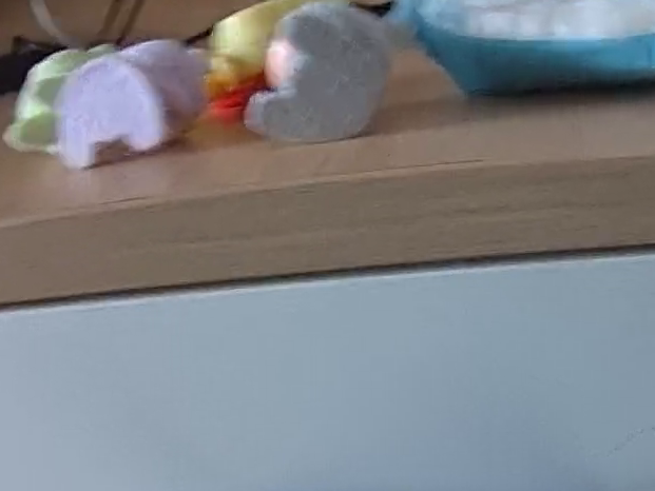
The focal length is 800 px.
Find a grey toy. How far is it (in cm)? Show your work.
Position in the image: (316, 75)
Endpoints: (266, 55), (383, 97)
Size in pixels = √((383 - 266)² + (97 - 55)²) = 124 px
Actual size ≈ 2.5 cm
Depth = focal length × actual size / size in pixels = 800 × 2.5 / 124 = 16.1 cm
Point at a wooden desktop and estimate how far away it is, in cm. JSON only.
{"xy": [311, 201], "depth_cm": 13.7}
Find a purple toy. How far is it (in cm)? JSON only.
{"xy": [121, 117], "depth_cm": 16.3}
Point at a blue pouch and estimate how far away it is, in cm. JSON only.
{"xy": [554, 22], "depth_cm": 16.3}
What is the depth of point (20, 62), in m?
0.575
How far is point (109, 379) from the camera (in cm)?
14.9
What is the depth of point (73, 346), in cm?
14.6
